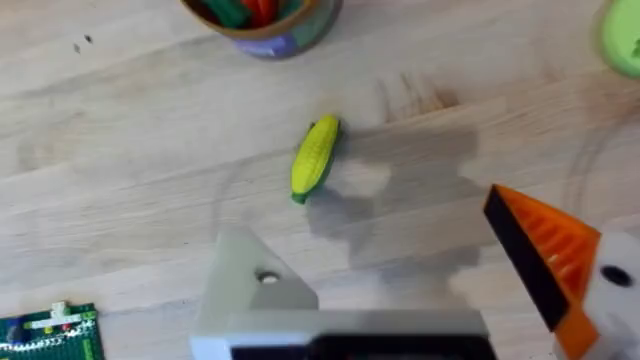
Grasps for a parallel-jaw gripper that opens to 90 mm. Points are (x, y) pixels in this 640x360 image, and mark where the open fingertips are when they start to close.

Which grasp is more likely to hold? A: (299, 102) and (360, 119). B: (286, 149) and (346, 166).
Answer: B

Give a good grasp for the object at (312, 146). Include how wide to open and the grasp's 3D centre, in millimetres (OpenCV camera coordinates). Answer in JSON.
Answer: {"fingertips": [[291, 149], [341, 170]], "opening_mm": 56, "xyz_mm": [-1, -25, 374]}

